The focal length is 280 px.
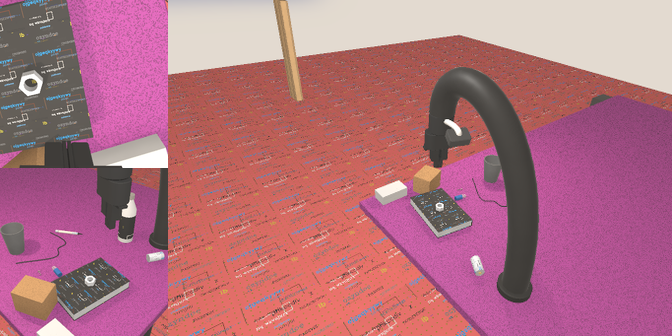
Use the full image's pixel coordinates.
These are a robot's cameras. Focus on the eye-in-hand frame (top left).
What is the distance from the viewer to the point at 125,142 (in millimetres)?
422

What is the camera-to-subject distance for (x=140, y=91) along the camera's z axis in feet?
1.29

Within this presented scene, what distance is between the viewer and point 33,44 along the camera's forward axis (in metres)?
0.33

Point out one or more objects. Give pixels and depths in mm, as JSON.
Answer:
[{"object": "nut", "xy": [30, 89], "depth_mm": 339}, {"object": "box", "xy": [138, 161], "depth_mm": 392}, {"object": "book", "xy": [17, 53], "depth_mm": 328}]

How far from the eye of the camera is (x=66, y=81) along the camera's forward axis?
13.72 inches

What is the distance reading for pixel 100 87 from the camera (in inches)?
15.16

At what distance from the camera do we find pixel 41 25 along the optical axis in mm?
319

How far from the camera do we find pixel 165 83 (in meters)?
0.39
